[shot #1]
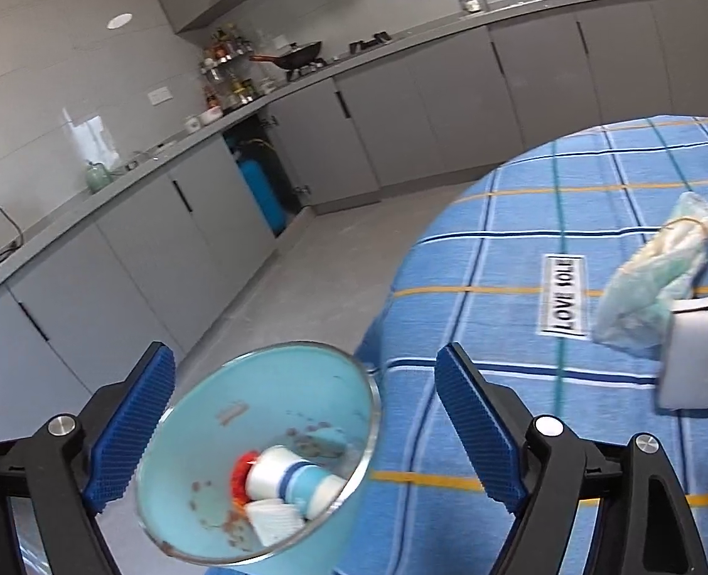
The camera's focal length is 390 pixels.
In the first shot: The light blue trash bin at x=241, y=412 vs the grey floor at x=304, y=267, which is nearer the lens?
The light blue trash bin.
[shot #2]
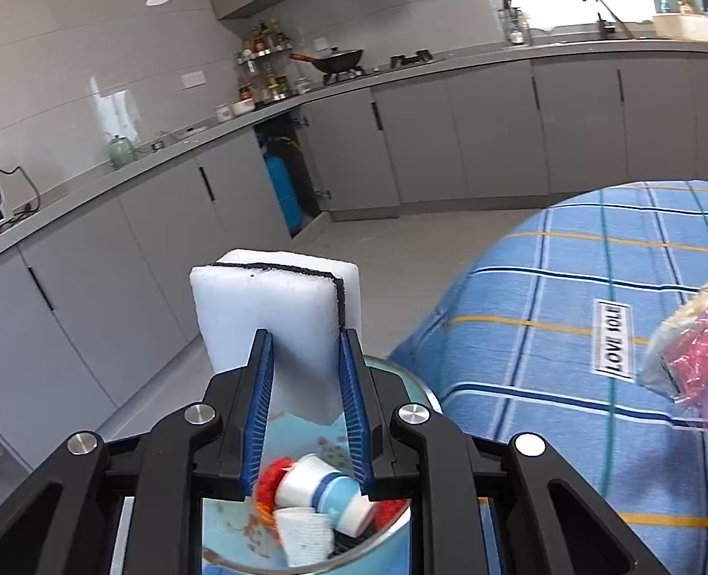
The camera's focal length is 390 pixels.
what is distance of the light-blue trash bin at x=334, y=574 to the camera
Approx. 0.20 meters.
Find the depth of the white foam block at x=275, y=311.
Approx. 0.12 meters.
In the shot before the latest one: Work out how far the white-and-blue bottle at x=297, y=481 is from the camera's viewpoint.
Approx. 0.34 meters.
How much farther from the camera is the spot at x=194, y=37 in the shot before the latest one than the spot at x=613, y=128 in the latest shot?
0.75 meters.
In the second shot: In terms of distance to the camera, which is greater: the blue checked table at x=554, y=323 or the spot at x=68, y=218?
The spot at x=68, y=218.
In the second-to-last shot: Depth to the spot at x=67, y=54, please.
Approx. 1.36 meters.
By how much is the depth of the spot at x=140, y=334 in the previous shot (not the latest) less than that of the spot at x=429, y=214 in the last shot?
0.85 meters.
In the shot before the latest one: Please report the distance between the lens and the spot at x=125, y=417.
Approx. 0.08 meters.
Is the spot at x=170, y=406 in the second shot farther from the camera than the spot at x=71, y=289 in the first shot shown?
Yes.
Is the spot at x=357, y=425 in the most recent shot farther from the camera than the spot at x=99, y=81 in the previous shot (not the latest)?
No.
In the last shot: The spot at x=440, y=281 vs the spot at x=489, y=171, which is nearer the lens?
The spot at x=440, y=281.
